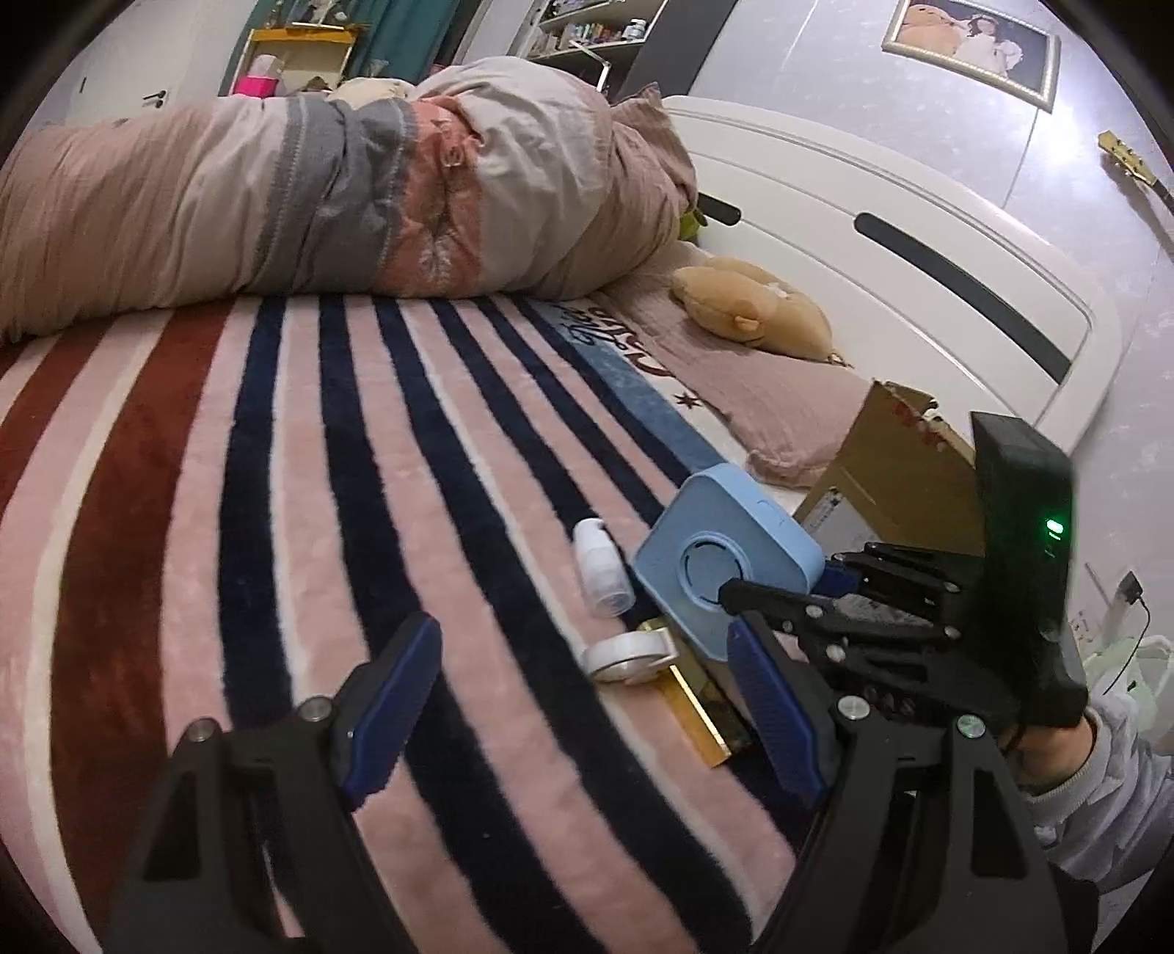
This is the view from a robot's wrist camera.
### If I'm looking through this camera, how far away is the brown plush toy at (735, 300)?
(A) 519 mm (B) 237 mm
A

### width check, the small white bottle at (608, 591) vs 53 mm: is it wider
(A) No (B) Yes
A

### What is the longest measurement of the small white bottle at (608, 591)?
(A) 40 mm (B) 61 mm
B

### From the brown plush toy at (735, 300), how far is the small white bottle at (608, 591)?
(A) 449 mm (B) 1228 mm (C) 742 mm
A

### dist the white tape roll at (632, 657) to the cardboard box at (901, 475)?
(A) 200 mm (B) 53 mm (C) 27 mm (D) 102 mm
A

